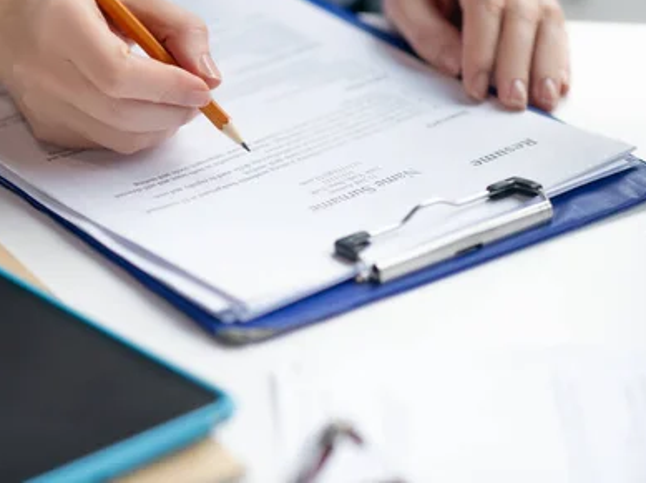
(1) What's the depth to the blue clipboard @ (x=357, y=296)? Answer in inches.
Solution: 31.2
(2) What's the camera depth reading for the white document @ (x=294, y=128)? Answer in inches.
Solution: 36.4
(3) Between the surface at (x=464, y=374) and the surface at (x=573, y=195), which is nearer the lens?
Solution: surface at (x=464, y=374)
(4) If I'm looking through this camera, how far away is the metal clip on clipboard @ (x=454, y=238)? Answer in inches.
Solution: 32.2
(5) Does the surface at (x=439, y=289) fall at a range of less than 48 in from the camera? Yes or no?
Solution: yes
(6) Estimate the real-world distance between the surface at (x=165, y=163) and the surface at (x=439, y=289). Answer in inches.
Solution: 6.4
